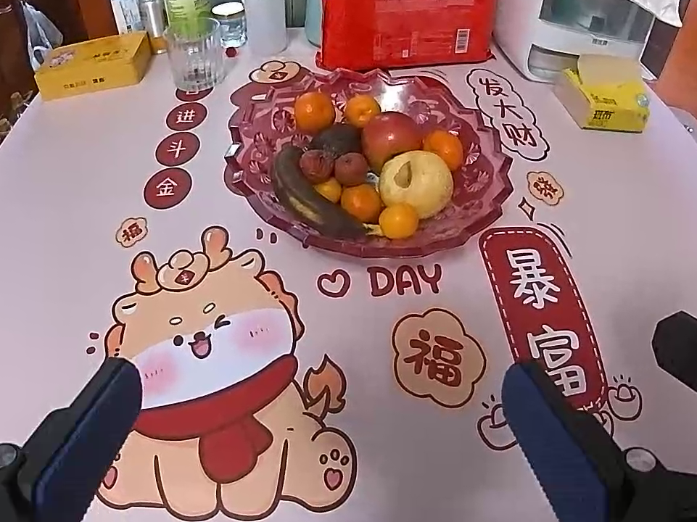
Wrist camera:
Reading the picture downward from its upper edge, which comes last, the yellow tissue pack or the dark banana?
the dark banana
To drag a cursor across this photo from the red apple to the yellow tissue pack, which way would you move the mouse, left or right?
right
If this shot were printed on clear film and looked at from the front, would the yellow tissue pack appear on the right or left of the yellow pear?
right
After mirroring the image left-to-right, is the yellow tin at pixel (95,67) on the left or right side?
right
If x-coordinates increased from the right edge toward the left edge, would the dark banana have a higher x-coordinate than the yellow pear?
yes
